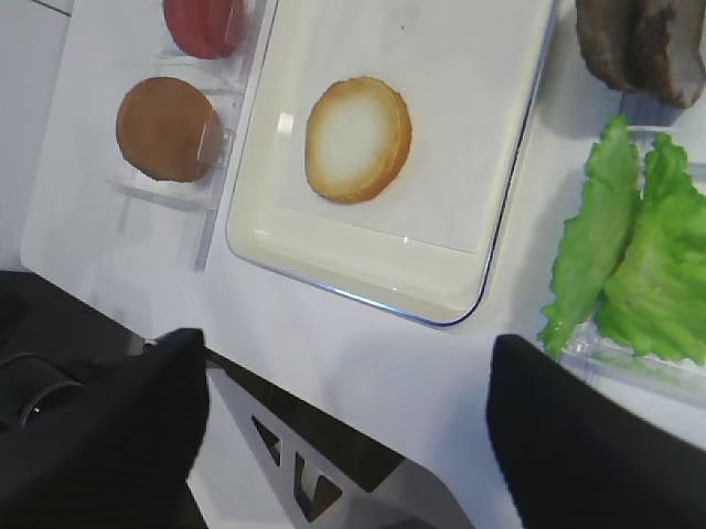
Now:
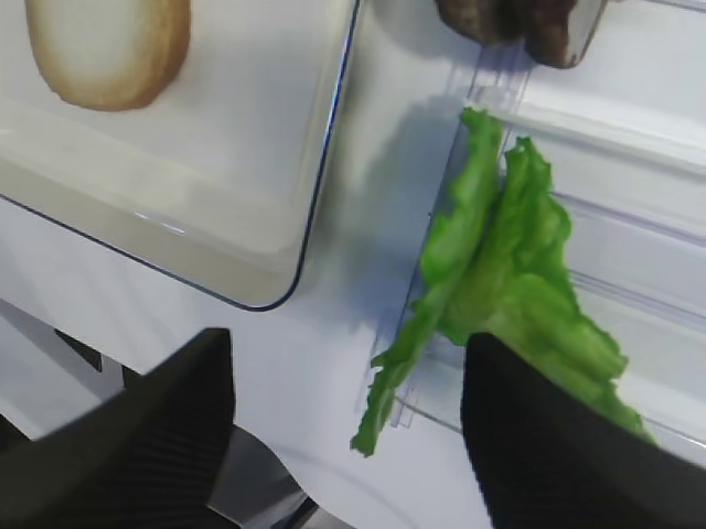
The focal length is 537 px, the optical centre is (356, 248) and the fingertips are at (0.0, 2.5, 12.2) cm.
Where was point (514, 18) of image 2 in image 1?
[639, 70]
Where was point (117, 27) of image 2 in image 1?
[365, 144]
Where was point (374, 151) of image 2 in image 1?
[543, 207]
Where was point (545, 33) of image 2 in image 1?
[654, 62]
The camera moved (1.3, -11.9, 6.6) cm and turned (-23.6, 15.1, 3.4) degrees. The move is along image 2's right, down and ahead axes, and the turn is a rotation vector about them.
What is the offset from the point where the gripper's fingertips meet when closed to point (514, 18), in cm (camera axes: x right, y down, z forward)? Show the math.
Match in image 1: (639, 70)
Lens distortion: small
With the camera's turn undone = (639, 70) rotated by (23.6, -15.1, -3.4) degrees = (504, -211)
Shift in y = -211 - 18 = -229 px
Pixels from centre = -211 - 248 = -459 px
Depth = (focal length · move down - pixels from centre · move ahead) / shift = (537 · (-11.9) - (-459) · 6.6) / (-229) = (-6390.3 - (-3029.4)) / (-229) = -3360.9 / (-229) = 14.7 cm
Right of the camera = (x - centre x) · depth / focal length = (514 - 356) · 14.7 / 537 = 4.3 cm
Down from the camera = (y - centre y) · depth / focal length = (18 - 248) · 14.7 / 537 = -6.3 cm
Offset = (right, down, depth) - fingertips = (4.3, -6.3, 14.7) - (0.0, 2.5, 12.2) = (4.3, -8.8, 2.5) cm
Between the fingers? no
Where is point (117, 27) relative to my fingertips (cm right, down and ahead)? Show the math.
Match in image 1: (365, 144)
Lens distortion: small
With the camera's turn undone = (365, 144) rotated by (23.6, -15.1, -3.4) degrees = (190, -128)
Shift in y = -128 - 27 = -155 px
Pixels from centre = -128 - 248 = -376 px
Depth = (focal length · move down - pixels from centre · move ahead) / shift = (537 · (-11.9) - (-376) · 6.6) / (-155) = (-6390.3 - (-2481.6)) / (-155) = -3908.7 / (-155) = 25.2 cm
Right of the camera = (x - centre x) · depth / focal length = (117 - 356) · 25.2 / 537 = -11.2 cm
Down from the camera = (y - centre y) · depth / focal length = (27 - 248) · 25.2 / 537 = -10.4 cm
Offset = (right, down, depth) - fingertips = (-11.2, -10.4, 25.2) - (0.0, 2.5, 12.2) = (-11.2, -12.9, 13.0) cm
Between the fingers? no
